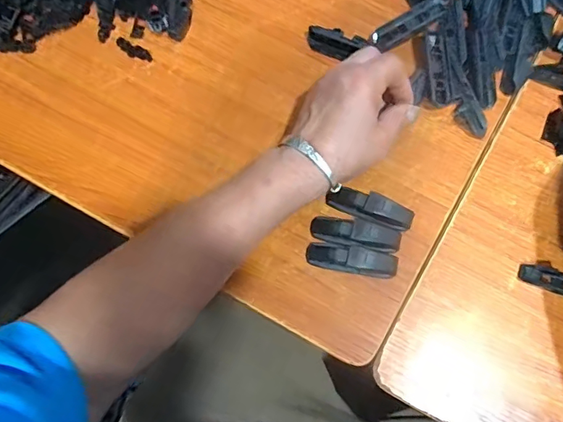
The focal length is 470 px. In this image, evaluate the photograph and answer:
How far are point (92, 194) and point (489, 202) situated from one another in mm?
352

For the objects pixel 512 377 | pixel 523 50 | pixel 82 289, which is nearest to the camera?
pixel 82 289

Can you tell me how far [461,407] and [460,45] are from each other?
1.053 feet

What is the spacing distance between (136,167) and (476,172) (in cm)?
30.7

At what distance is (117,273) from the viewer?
322 mm

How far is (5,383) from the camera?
0.269 m

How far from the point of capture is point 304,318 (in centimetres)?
39.3

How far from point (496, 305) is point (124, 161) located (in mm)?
353

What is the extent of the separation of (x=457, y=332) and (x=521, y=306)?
0.061 meters

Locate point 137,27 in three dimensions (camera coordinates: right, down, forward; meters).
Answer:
(-0.131, -0.172, 0.481)

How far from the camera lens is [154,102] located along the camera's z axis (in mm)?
468

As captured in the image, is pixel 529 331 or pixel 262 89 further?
pixel 262 89

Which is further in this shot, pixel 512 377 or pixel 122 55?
pixel 122 55

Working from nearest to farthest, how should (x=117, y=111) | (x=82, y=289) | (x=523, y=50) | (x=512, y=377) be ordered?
(x=82, y=289), (x=512, y=377), (x=523, y=50), (x=117, y=111)

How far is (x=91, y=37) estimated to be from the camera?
0.489 m

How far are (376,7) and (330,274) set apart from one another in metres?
0.270

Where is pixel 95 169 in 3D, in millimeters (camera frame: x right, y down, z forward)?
(-161, -36, 454)

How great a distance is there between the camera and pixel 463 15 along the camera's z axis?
0.438m

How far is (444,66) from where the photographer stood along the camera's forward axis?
1.374 feet

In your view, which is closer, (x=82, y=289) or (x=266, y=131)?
(x=82, y=289)

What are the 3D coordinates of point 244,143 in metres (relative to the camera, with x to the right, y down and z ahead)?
(-0.030, -0.061, 0.445)

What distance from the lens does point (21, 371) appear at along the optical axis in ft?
0.907

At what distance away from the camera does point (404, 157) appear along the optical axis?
420 millimetres
